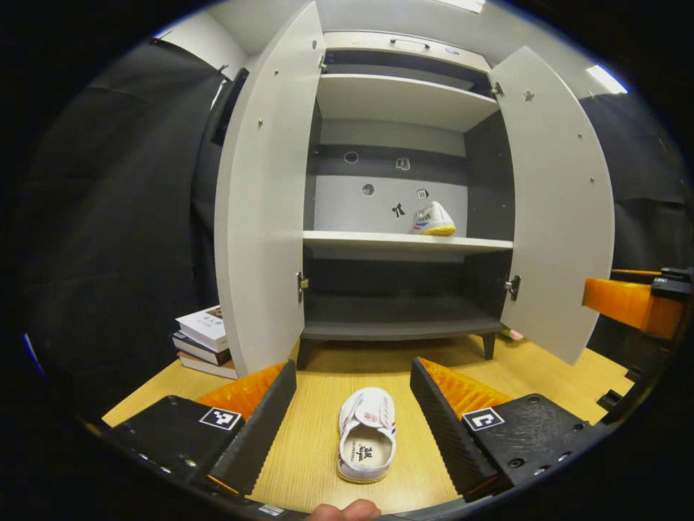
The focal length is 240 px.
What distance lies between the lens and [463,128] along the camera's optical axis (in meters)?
0.57

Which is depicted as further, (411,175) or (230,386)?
(411,175)

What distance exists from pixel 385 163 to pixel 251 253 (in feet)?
1.85

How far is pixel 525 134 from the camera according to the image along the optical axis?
303mm

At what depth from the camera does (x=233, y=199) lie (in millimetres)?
161

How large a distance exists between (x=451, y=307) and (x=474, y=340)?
0.16 m

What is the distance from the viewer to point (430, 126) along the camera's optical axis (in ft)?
1.98

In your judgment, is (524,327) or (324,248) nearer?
(524,327)

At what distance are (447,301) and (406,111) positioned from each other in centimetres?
62.9

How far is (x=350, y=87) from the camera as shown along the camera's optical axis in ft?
1.39

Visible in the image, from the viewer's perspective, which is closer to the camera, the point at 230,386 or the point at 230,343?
the point at 230,386

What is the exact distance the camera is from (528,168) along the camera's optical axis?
0.32 metres

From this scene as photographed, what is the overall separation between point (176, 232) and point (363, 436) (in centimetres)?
87.7

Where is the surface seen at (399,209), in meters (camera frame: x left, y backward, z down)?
(-0.152, -0.647, -0.169)

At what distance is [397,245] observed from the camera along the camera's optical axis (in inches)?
18.22

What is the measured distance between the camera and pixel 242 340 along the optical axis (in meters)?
0.18

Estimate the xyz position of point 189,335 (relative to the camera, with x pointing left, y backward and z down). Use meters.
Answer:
(0.346, -0.394, 0.182)

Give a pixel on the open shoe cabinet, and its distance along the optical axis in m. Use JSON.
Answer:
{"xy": [399, 242], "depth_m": 0.407}
